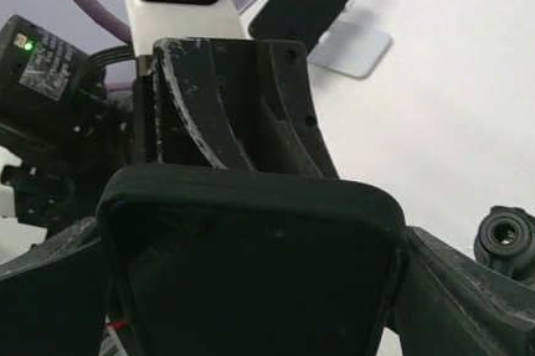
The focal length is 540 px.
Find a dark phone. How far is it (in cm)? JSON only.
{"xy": [256, 254], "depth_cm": 12.1}
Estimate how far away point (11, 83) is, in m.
0.257
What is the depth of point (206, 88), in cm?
21.3
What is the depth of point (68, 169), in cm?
30.2
